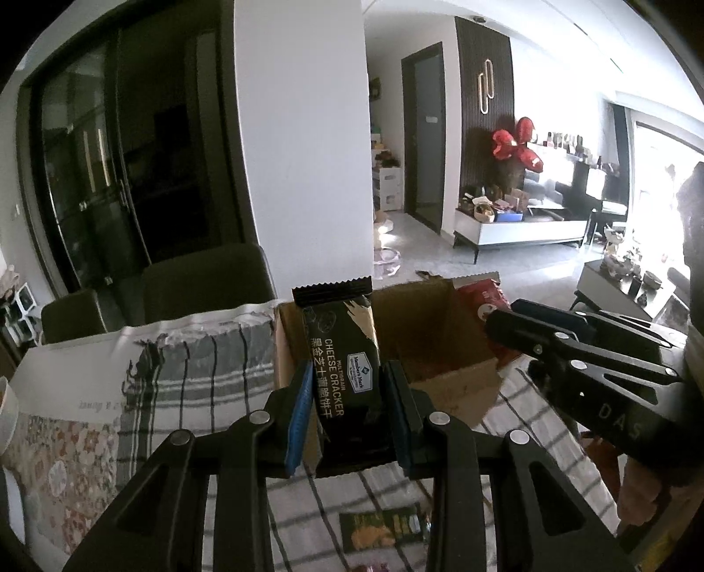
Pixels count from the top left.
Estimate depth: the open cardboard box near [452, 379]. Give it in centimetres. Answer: 21.0cm
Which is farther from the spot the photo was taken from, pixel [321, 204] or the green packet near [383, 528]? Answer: Pixel [321, 204]
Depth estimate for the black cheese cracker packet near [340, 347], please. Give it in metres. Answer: 0.121m
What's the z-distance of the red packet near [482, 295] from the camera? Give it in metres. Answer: 0.144m
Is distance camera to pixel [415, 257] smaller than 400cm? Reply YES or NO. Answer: YES
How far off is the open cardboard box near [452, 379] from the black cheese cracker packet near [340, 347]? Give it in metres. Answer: 0.135m
